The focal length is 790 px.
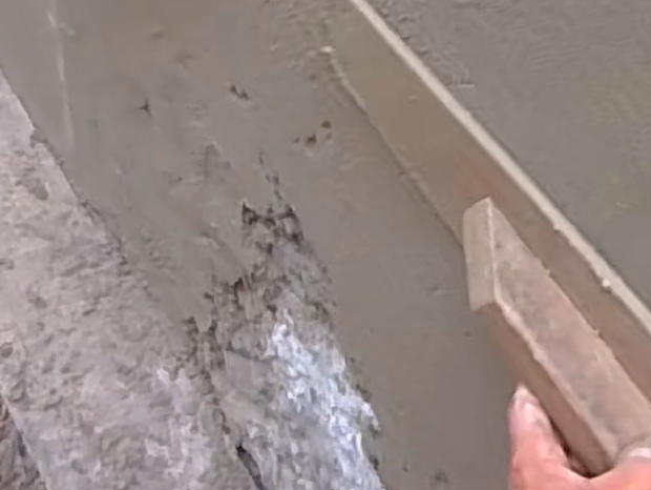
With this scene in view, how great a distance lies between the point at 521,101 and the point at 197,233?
0.67 m

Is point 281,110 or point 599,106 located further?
point 281,110

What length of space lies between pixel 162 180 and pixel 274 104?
408mm

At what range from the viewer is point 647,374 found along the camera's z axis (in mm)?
489

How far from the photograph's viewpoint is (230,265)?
1.05 metres

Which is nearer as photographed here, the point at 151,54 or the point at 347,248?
the point at 347,248

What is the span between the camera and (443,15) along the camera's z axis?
0.54 m

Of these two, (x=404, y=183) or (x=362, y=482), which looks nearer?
(x=404, y=183)

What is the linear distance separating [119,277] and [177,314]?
7.73 inches

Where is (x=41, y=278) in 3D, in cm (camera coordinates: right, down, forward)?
(-54.5, 6.2, 145.1)

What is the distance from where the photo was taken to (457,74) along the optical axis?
543 millimetres

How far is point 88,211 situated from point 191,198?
56.4 cm

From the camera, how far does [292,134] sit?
76.2 cm

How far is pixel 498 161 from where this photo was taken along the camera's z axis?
1.745ft

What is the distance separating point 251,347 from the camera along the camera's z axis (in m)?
1.13

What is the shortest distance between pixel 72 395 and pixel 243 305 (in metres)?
0.47

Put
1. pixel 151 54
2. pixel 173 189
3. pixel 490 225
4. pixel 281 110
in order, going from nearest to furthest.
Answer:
pixel 490 225 < pixel 281 110 < pixel 151 54 < pixel 173 189

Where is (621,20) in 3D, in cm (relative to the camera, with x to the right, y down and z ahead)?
(14.8, -11.3, 43.7)

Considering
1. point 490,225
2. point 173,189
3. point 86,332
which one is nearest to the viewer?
point 490,225

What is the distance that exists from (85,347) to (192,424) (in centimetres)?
25.2

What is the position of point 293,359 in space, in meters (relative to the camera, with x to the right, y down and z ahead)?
(-0.043, 0.148, 1.015)

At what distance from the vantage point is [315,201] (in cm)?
78.2

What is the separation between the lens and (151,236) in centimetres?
131.9
